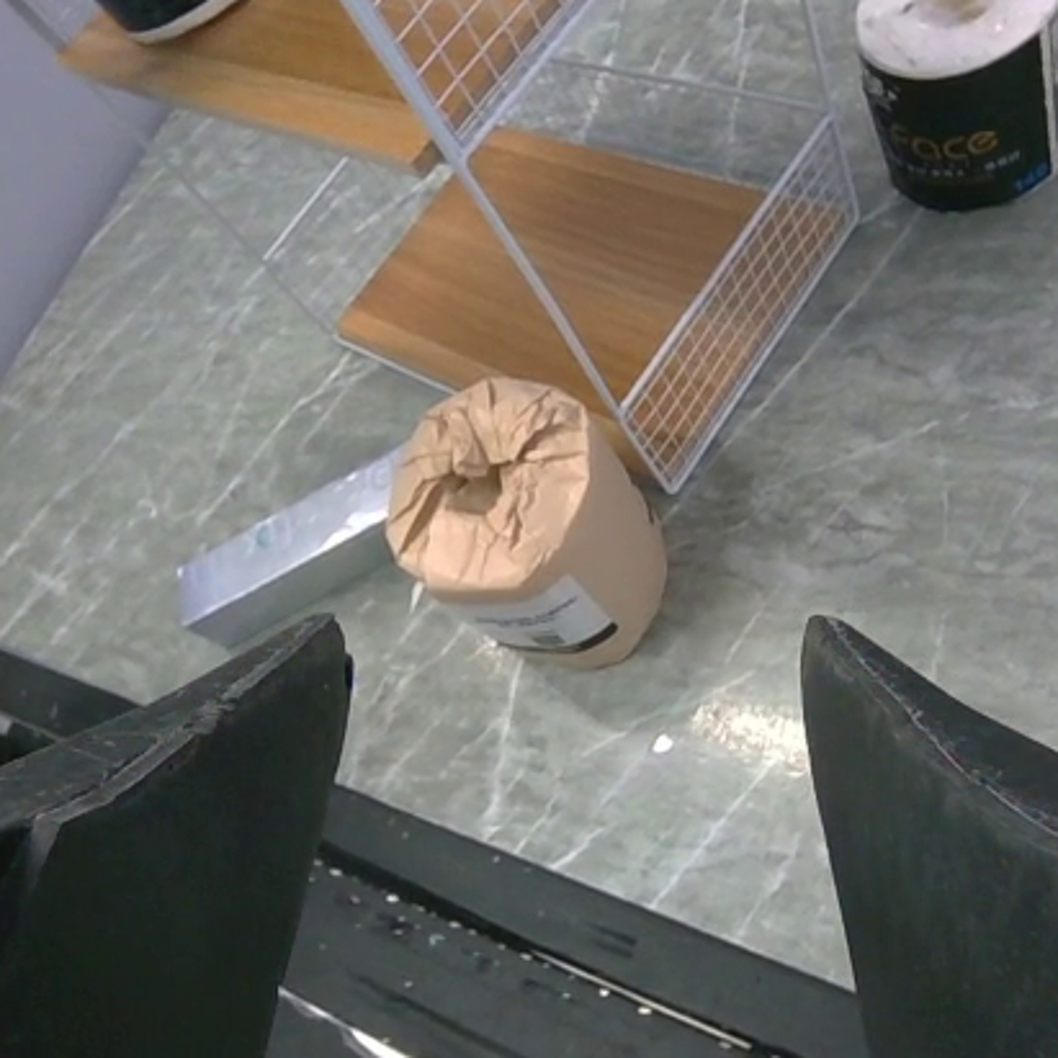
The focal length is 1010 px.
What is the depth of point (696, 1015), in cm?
42.9
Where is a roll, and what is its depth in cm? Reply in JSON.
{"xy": [961, 21], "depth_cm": 47.7}
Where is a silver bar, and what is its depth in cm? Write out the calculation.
Position in the image: (269, 575)
Opposite edges: (278, 512), (324, 595)
Apparent span = √((324 - 278)² + (595 - 512)²) = 95 px
True span ≈ 5.6 cm
Depth = focal length · true span / apparent span = 1010 · 5.6 / 95 = 59.5 cm
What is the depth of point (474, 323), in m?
0.64
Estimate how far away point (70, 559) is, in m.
0.71
